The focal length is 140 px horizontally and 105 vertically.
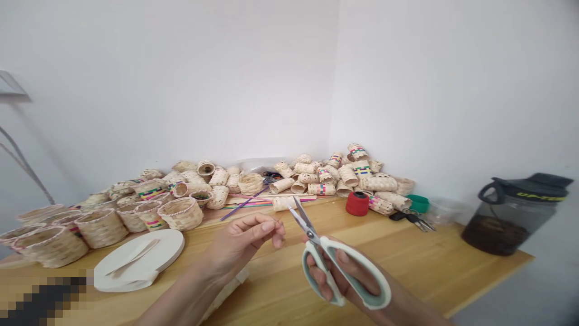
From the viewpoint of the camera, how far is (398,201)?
47.4 centimetres

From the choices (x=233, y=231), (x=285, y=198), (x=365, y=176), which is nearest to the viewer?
(x=233, y=231)

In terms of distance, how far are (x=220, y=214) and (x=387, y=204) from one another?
0.572m

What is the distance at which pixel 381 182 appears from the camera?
50.8 centimetres

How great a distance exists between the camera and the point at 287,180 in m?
0.662

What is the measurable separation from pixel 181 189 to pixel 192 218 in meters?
0.160

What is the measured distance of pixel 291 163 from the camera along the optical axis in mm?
859

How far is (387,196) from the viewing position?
0.507m

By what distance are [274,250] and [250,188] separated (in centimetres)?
31.2

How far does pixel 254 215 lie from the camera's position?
0.210 metres

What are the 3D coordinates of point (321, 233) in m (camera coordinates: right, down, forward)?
(0.097, 0.264, 0.409)

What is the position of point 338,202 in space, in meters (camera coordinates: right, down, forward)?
(0.198, 0.202, 0.562)

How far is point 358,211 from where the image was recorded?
47.3cm

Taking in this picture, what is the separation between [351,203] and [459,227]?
0.284 metres

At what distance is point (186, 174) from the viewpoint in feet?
1.991

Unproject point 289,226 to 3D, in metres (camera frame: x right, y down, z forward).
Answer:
(0.006, 0.256, 0.437)

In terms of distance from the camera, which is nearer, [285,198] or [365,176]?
[285,198]

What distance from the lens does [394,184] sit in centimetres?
50.6

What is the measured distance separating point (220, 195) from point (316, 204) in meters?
0.372

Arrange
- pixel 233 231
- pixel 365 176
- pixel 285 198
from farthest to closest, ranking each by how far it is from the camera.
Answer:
pixel 365 176, pixel 285 198, pixel 233 231

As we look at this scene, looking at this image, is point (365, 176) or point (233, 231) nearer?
point (233, 231)

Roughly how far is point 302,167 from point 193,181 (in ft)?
1.569
